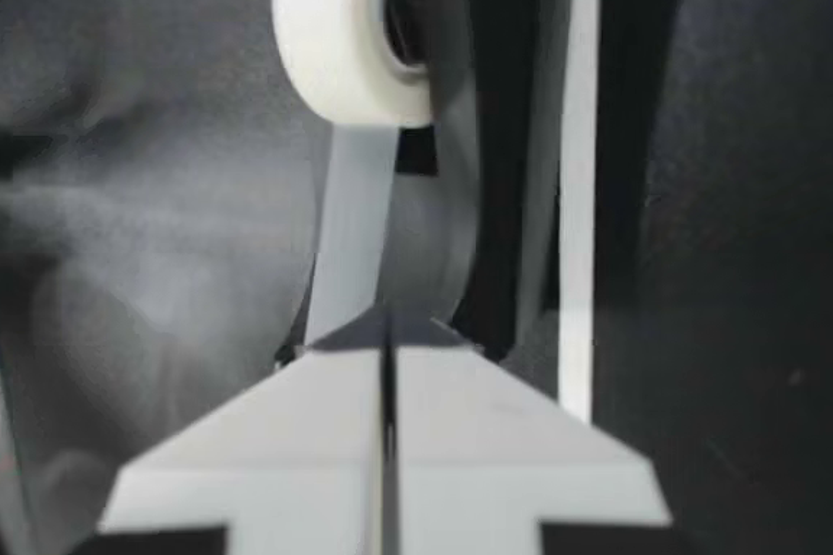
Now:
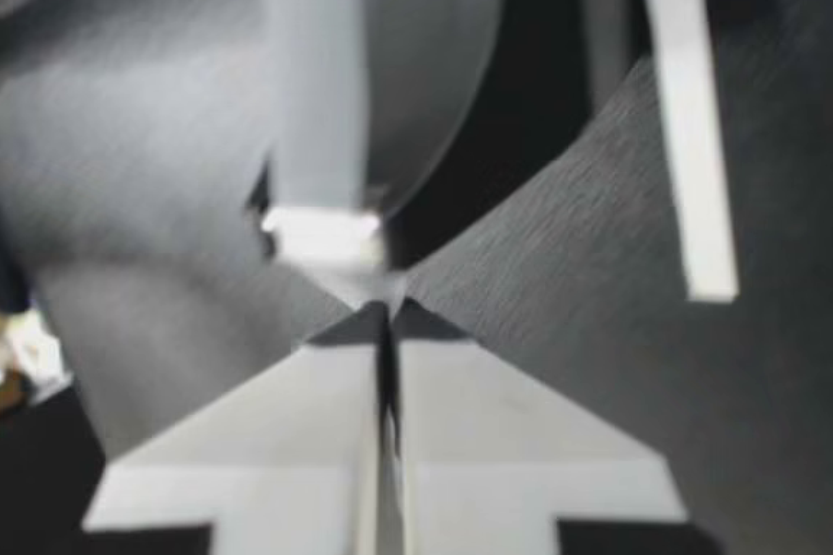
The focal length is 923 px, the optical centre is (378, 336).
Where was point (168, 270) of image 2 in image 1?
[135, 369]
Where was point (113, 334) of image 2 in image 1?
[62, 410]
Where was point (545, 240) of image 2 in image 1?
hidden
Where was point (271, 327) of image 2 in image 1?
hidden
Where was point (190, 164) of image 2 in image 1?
[182, 291]
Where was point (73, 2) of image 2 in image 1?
[115, 146]
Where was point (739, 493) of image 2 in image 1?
out of view
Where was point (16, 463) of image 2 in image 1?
out of view
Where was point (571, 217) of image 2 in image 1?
hidden
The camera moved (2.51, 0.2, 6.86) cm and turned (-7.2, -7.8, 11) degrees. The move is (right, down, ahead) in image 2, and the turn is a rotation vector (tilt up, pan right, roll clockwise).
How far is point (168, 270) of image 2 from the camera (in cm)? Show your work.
Same point in image 1: (135, 369)
Lens distortion: small
Corrected for the turn = (135, 369) rotated by (7.2, 7.8, -11) degrees = (264, 287)
Disparity in x = 264 − 168 = 96 px
Pixels from centre = 264 − 378 = -114 px
Depth = (focal length × move right − pixels from centre × move ahead) / disparity = (923 × 2.51 − (-114) × 6.86) / 96 = (2316.73 − (-782.04)) / 96 = 3098.77 / 96 = 32.3 cm
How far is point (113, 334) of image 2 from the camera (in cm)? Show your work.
Same point in image 1: (62, 410)
Lens distortion: small
Corrected for the turn = (62, 410) rotated by (7.2, 7.8, -11) degrees = (206, 339)
Disparity in x = 206 − 113 = 93 px
Pixels from centre = 206 − 378 = -172 px
Depth = (focal length × move right − pixels from centre × move ahead) / disparity = (923 × 2.51 − (-172) × 6.86) / 93 = (2316.73 − (-1179.92)) / 93 = 3496.65 / 93 = 37.6 cm
